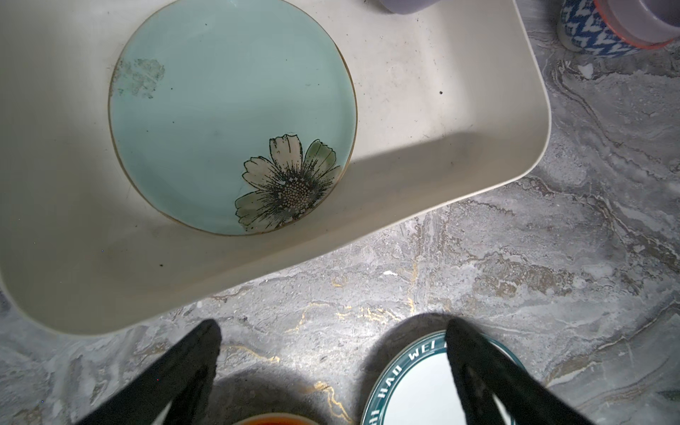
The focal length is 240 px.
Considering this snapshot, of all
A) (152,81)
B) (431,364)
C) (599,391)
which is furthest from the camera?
(599,391)

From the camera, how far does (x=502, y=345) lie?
0.728 ft

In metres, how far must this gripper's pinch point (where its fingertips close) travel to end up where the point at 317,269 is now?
0.13

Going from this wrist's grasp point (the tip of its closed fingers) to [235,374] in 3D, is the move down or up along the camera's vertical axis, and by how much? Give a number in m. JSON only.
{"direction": "down", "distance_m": 0.090}

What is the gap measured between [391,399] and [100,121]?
343 millimetres

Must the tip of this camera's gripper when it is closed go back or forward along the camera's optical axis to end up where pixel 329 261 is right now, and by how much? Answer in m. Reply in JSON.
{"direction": "forward", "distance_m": 0.129}

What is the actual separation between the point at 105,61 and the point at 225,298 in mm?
215

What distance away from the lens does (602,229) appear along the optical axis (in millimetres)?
267

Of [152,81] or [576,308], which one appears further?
[576,308]

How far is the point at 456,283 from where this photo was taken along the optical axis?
239mm

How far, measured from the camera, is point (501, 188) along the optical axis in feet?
0.83

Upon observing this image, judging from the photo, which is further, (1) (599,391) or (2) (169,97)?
(1) (599,391)

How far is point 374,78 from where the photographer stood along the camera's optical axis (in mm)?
237

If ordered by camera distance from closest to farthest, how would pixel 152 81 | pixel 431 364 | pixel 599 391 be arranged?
pixel 152 81 → pixel 431 364 → pixel 599 391

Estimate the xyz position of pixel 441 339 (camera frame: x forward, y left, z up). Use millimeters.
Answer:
(220, -98, -119)

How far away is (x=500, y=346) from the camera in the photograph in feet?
0.72

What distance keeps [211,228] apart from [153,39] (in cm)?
16.0

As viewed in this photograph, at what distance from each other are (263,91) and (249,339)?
20.7cm

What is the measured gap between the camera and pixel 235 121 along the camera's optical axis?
0.21 m

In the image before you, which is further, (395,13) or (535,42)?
(535,42)

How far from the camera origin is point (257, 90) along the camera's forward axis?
21.7cm

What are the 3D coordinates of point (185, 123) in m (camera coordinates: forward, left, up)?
(0.204, 0.129, 0.062)

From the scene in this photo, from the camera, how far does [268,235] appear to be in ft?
0.70

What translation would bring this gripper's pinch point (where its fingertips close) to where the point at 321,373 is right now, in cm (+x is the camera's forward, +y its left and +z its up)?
(12.2, 1.2, -9.5)

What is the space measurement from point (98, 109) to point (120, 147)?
3.6cm

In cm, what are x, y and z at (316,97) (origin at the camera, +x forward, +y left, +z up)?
(22.6, 1.8, 9.2)

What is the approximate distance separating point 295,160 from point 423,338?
0.19m
